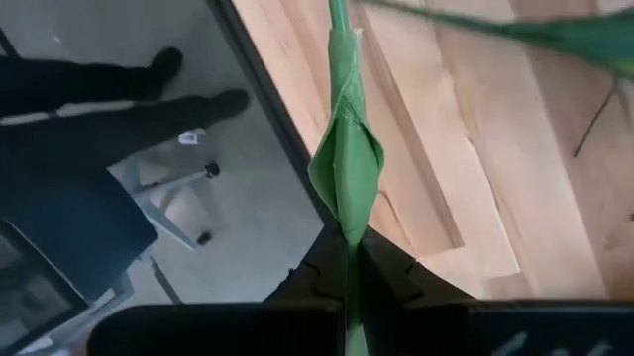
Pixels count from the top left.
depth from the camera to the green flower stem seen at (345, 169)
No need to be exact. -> Approx. 9 centimeters
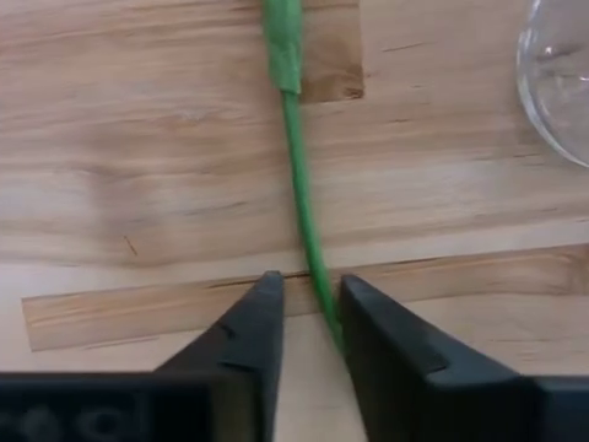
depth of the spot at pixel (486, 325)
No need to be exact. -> Approx. 11 centimeters
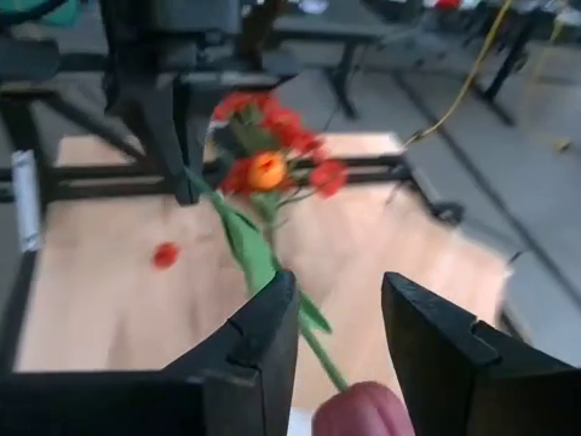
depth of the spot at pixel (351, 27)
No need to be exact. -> Approx. 116 centimeters
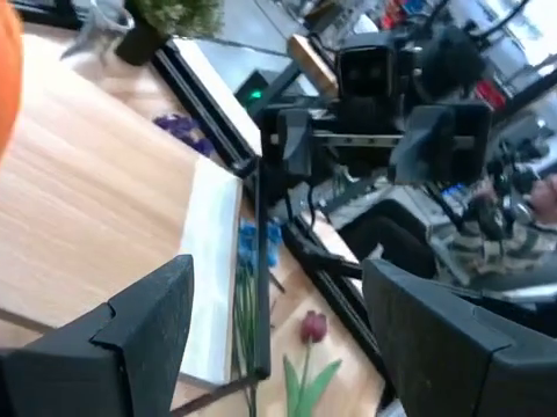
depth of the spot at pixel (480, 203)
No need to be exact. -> Approx. 151 centimeters
